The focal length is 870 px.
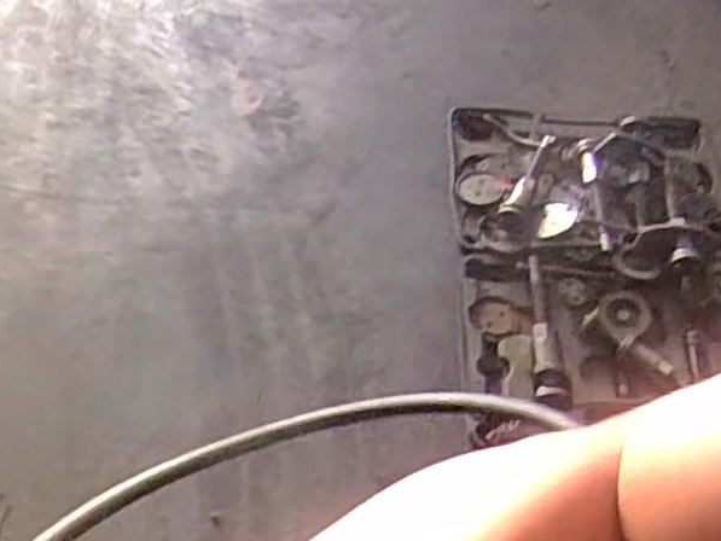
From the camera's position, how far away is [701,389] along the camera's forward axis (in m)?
0.349

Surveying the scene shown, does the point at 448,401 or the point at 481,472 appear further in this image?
the point at 448,401

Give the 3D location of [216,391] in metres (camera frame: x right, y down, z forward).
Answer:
(-0.143, 0.121, 0.877)

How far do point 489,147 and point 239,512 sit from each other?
0.517m

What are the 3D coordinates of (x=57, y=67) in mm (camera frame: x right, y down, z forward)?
(-398, -268, 1169)

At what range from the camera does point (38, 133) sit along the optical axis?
1.089m

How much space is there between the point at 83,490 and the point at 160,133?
0.462m

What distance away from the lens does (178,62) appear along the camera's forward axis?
1199mm

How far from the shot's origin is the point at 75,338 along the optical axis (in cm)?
90.9

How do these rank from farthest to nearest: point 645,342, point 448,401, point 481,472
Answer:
point 645,342
point 448,401
point 481,472

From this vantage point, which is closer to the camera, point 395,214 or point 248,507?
point 248,507

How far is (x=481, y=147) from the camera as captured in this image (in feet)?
3.437

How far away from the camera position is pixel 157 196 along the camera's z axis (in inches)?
40.08

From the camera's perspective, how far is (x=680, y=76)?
3.794 ft

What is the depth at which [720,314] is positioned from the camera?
0.909 metres

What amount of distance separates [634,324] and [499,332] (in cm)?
14.4

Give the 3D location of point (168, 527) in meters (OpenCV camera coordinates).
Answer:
(-0.170, 0.228, 0.784)

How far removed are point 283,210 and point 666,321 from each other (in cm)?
44.1

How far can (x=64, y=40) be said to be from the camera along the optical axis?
119.2cm

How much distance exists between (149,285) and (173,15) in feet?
1.598

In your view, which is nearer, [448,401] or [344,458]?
[448,401]

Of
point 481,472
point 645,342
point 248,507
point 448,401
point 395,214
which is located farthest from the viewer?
point 395,214

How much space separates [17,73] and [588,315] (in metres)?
0.791
